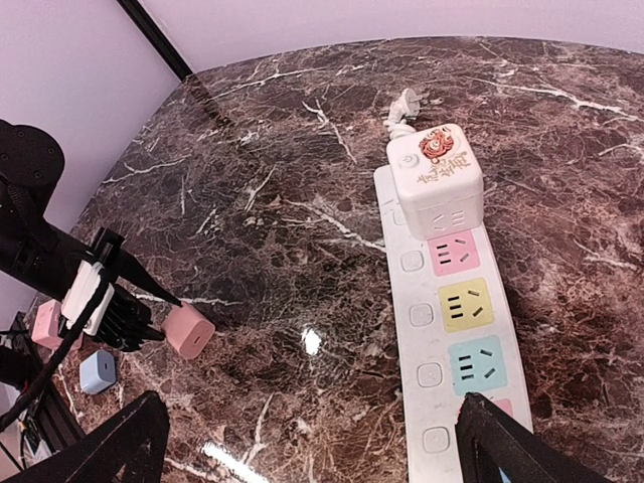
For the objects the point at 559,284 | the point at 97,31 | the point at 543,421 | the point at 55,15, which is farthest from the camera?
the point at 97,31

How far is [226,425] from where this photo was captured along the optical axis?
264mm

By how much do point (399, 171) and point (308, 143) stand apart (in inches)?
8.65

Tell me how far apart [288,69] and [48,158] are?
0.46 m

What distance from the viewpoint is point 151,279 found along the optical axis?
0.28 meters

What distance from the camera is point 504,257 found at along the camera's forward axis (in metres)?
0.24

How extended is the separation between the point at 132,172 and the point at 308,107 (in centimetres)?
37.7

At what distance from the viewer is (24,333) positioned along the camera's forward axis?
500mm

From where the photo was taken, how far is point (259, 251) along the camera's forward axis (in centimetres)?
35.2

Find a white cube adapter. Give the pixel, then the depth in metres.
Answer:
(436,181), 0.201 metres

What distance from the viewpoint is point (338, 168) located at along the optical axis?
369 millimetres

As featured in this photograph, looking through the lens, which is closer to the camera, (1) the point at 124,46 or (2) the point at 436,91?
(2) the point at 436,91

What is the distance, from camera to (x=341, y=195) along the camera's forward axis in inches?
13.64

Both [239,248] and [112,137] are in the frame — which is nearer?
[239,248]

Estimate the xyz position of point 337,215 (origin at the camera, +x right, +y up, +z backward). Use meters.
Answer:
(0.024, 0.026, -0.335)

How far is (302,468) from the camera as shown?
0.728 ft

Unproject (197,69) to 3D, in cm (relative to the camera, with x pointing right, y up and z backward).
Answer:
(-30.2, 45.1, -79.4)

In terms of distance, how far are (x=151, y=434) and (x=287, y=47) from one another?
27.66 inches
